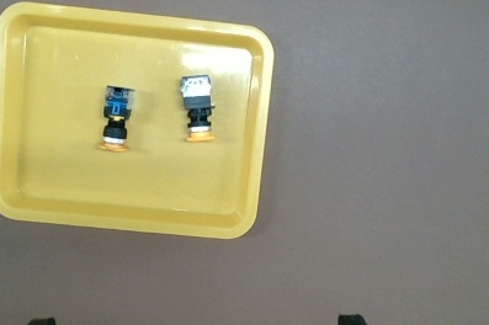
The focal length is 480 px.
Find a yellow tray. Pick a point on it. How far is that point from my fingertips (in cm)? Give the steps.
Where the fingertips would meet: pixel (198, 324), depth: about 16.4 cm
Yellow tray: pixel (58, 53), depth: about 59.0 cm
Ahead = object depth - fingertip depth = 59.0 - 16.4 = 42.6 cm
Right of the fingertips: about -20.2 cm
Down from the fingertips: about -18.1 cm
Straight-line distance = sqrt(ahead^2 + right^2 + down^2) = sqrt(42.6^2 + (-20.2)^2 + (-18.1)^2) = 50.5 cm
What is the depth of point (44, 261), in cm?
61.6
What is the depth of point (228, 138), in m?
0.607
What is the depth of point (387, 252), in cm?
62.8
